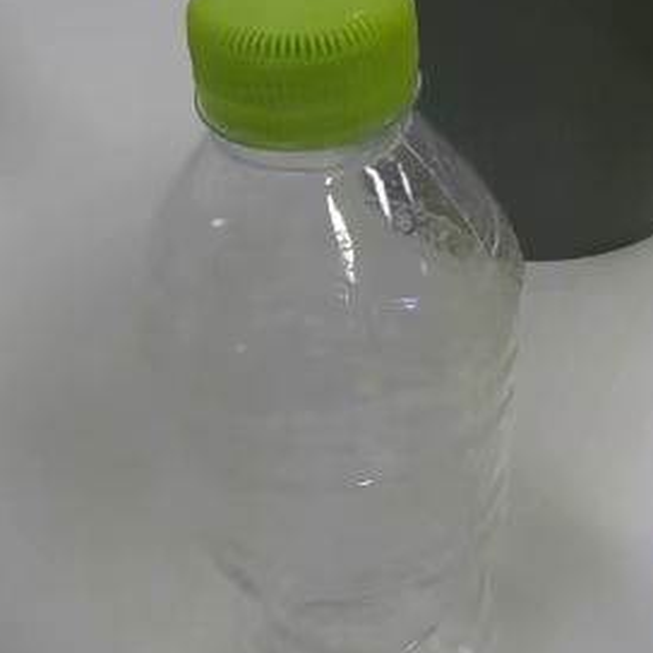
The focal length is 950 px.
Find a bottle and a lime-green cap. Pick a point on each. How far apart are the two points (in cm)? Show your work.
Bottle: pixel (337, 330), depth ≈ 13.5 cm
Lime-green cap: pixel (330, 46), depth ≈ 11.7 cm
Offset in the image plane ≈ 3.6 cm
Depth offset = 13.5 − 11.7 = 1.8 cm
Total distance = √(offset in the image plane² + depth offset²) = √(3.6² + 1.8²) = 4.0 cm
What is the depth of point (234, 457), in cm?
15.2
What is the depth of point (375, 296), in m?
0.13
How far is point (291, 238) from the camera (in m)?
0.13
